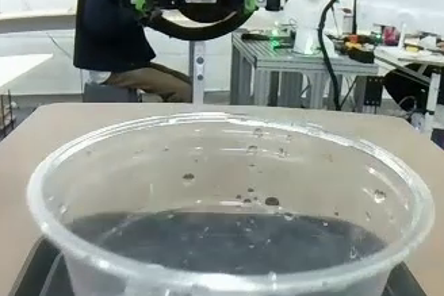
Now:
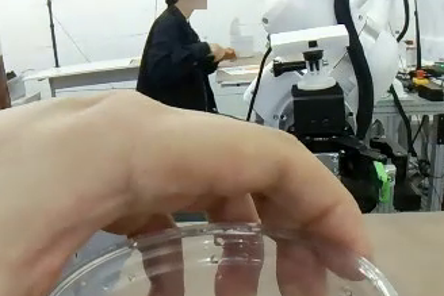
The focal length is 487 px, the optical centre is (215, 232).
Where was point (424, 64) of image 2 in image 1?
[360, 32]
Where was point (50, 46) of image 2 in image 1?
out of view
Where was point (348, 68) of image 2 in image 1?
out of view
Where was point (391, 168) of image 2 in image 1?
out of view
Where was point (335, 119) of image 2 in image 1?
out of view
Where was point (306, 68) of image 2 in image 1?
out of view
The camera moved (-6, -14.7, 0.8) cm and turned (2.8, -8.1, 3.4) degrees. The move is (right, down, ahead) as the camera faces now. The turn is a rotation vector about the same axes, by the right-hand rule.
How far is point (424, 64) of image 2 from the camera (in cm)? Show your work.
Match in image 1: (360, 32)
Lens distortion: too large to triangulate
Estimated depth ~ 230.1 cm
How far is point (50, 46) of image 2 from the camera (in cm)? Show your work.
Match in image 1: out of view, so can't triangulate
Estimated depth ~ 364.4 cm
